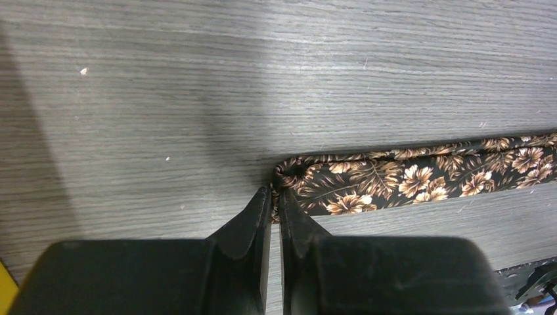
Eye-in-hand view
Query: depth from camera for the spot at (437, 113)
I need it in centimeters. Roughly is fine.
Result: Maybe 16 centimeters.
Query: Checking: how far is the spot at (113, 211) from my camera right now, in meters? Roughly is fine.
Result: It's roughly 0.13 meters from the lens.
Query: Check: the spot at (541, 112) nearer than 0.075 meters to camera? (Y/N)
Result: N.
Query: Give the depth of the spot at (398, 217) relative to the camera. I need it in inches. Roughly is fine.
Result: Maybe 8 inches.
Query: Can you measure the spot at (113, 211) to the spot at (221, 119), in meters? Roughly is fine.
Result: I get 0.07 meters.
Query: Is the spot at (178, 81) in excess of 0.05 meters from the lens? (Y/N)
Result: Y.
